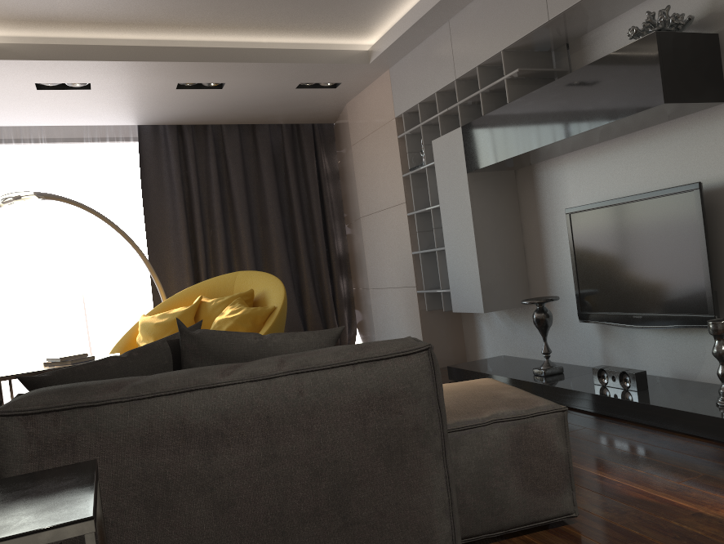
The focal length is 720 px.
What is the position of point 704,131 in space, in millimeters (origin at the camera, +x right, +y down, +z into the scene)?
(1647, -678, 3291)

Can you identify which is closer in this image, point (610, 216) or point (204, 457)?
point (204, 457)

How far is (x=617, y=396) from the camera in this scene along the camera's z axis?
345 cm

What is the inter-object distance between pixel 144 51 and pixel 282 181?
9.23 ft

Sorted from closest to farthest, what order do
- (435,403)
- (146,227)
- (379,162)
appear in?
(435,403), (379,162), (146,227)

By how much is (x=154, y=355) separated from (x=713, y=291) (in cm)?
246

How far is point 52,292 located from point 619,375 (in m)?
5.57

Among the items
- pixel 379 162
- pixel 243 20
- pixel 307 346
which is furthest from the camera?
pixel 379 162

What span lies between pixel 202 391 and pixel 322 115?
19.5 ft

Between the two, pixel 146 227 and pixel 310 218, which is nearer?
pixel 146 227

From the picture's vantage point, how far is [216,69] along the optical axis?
5.50 metres

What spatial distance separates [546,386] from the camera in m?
4.01

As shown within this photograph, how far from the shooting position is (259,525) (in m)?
1.73

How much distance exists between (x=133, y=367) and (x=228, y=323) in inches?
133

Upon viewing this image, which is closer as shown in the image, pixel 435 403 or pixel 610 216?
pixel 435 403

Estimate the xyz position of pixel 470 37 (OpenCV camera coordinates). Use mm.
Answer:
(700, -1509, 4574)

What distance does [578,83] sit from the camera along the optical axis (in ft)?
11.7

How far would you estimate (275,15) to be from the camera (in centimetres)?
503

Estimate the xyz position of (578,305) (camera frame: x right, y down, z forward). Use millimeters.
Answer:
(1297, 200, 4198)

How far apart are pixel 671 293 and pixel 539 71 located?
5.10ft

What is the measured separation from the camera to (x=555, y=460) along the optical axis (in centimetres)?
220

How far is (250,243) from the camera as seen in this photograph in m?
7.58

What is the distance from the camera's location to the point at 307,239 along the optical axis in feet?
26.0
